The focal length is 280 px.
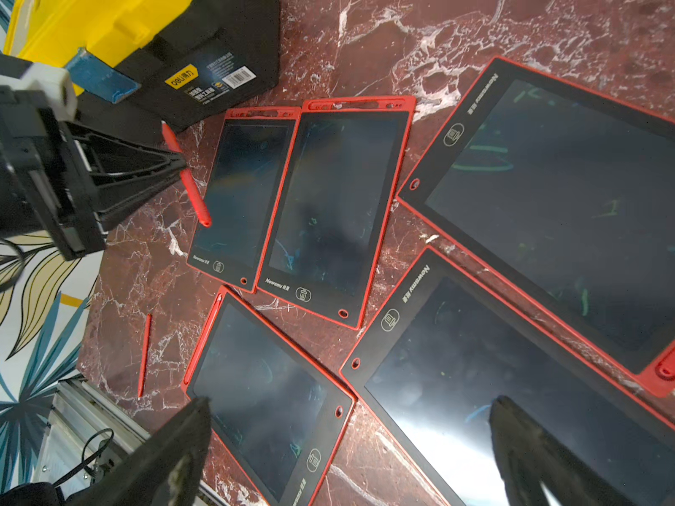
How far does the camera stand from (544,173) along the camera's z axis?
8.41 inches

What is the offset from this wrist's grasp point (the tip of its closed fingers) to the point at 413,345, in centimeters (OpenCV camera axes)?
(6.2, 2.5, 15.0)

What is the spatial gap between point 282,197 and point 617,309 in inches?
12.49

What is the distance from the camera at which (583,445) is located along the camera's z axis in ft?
0.602

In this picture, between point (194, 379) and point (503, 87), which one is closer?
point (503, 87)

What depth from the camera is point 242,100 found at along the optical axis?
0.406 meters

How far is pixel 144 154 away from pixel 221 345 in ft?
0.728

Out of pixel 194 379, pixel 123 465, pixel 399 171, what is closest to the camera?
pixel 123 465

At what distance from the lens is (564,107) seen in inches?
8.37

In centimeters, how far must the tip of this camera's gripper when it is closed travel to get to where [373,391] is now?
17.8

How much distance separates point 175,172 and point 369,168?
17.8cm

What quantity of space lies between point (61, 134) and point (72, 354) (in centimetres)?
58.9

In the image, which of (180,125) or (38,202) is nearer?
(38,202)

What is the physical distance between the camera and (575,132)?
0.207m

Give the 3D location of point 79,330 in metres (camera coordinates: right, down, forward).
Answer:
(-0.516, 0.146, 0.593)

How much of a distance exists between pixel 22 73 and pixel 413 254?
334 mm

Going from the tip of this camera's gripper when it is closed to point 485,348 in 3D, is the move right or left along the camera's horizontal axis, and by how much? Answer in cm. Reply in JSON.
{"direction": "right", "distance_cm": 11.1}

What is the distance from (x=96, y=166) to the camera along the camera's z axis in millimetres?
210

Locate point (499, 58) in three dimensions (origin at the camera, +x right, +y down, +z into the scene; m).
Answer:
(0.142, -0.158, 0.241)

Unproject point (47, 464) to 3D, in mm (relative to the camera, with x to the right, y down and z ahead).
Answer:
(-522, 357, 540)

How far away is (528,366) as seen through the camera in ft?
0.667

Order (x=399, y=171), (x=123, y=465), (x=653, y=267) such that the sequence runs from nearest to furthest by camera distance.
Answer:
1. (x=123, y=465)
2. (x=653, y=267)
3. (x=399, y=171)

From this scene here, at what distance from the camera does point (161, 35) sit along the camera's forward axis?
11.47 inches

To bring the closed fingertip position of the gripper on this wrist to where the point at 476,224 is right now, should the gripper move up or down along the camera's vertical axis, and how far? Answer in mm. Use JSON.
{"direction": "up", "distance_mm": 71}

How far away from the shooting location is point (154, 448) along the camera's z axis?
0.075 metres

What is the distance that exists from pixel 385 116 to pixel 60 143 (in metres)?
0.258

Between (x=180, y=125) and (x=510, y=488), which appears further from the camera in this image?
(x=180, y=125)
